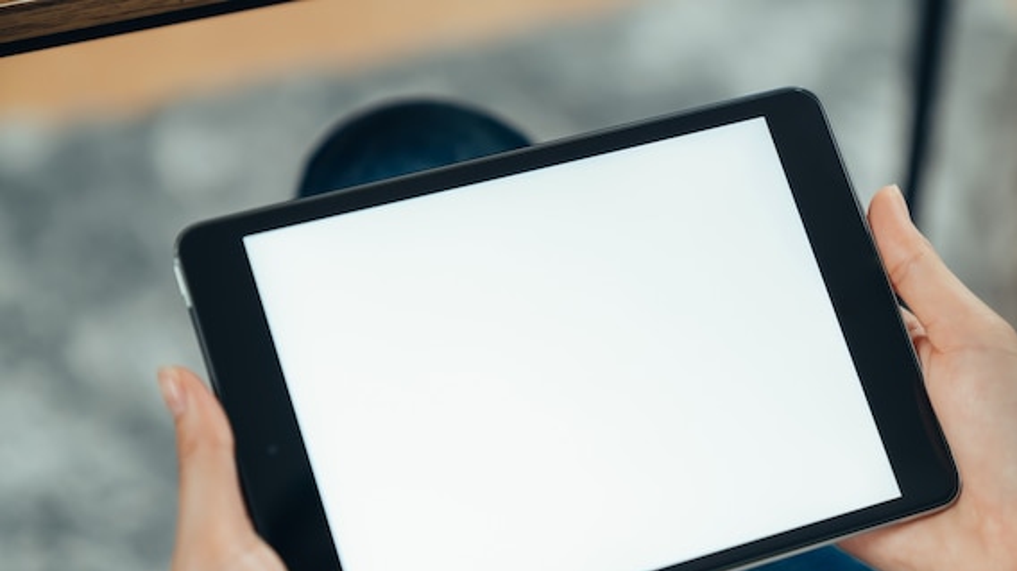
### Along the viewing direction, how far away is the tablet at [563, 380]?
I'd estimate 469 millimetres.

